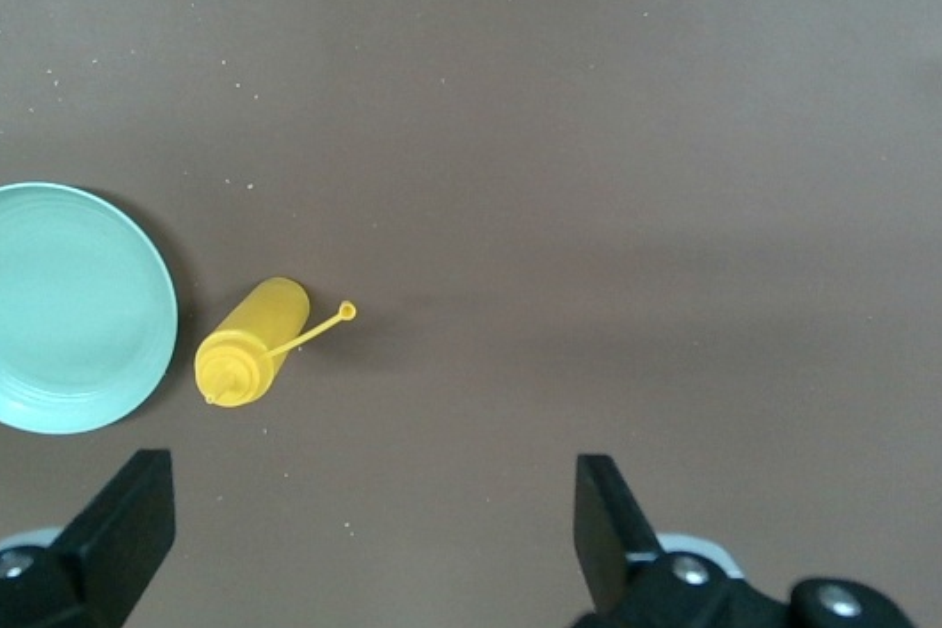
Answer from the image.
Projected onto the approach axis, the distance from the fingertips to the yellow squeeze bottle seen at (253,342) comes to 10 inches.
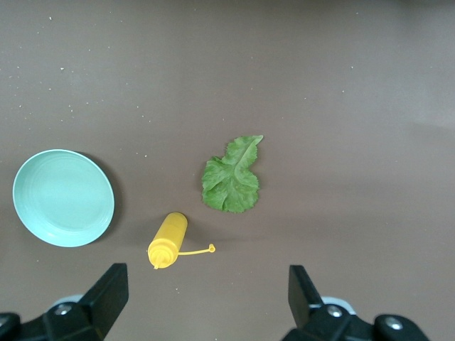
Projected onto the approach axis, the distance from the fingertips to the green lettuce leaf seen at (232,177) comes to 15 inches.
